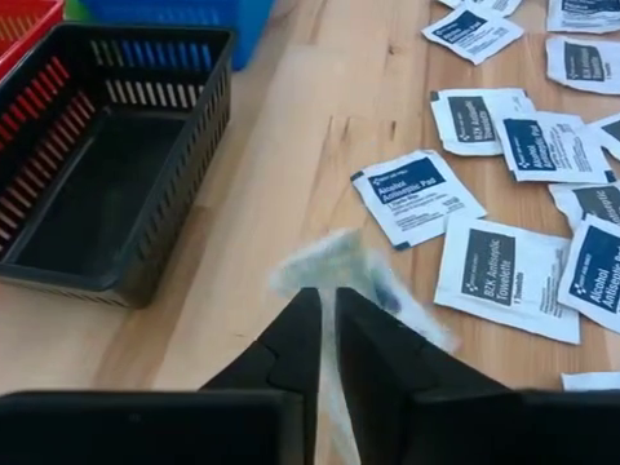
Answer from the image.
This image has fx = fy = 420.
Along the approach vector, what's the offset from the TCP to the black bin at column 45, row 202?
12.3 cm
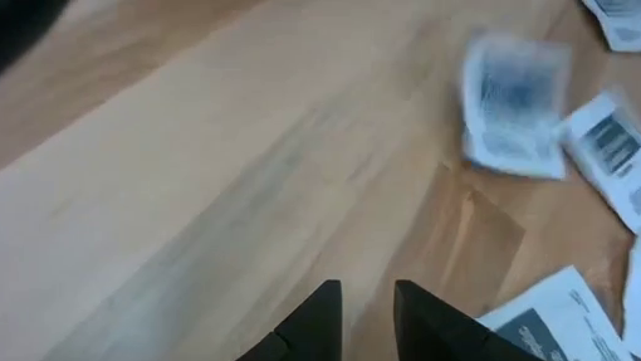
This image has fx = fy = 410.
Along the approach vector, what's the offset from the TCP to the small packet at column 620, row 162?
8.1 cm
